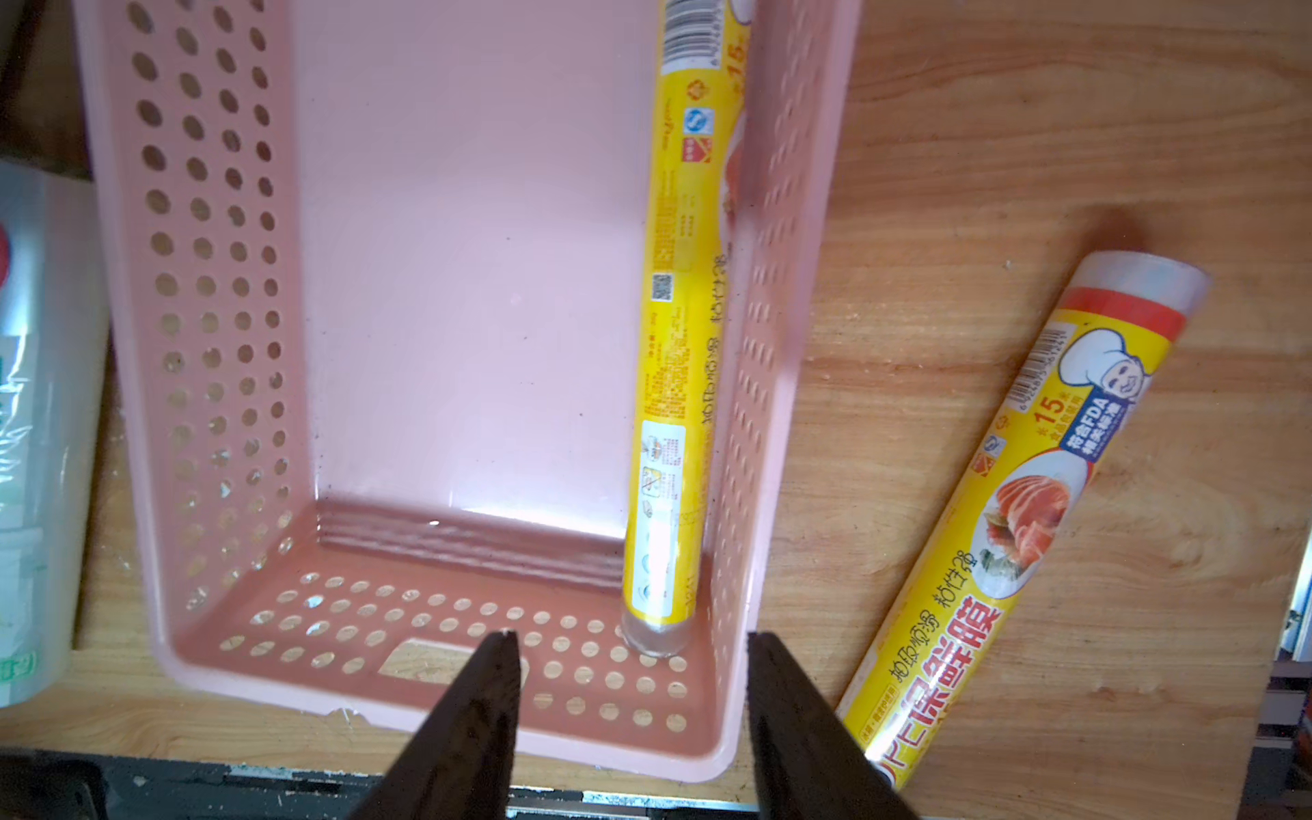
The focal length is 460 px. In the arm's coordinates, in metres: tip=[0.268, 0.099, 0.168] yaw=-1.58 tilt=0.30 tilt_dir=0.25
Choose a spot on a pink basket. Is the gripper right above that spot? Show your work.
Pink basket: at (371, 175)
Going straight down, the gripper lands at: (667, 477)
Error right in the image ≈ -0.155 m
Error up in the image ≈ 0.132 m
Image right, in the arm's axes = (cos(yaw), sin(yaw)) = (cos(-1.58), sin(-1.58)) = (-0.009, -1.000)
Image up, in the arm's axes = (-sin(yaw), cos(yaw)) = (1.000, -0.009)
Move = error right * image right + error up * image up = -0.155 * (-0.009, -1.000) + 0.132 * (1.000, -0.009) = (0.133, 0.154) m
Target = tip + move = (0.268, 0.099) + (0.133, 0.154) = (0.401, 0.253) m
Length of the move = sqrt(0.133^2 + 0.154^2) = 0.203 m
Lined up (within 0.02 m)? 0.203 >= 0.02, so no
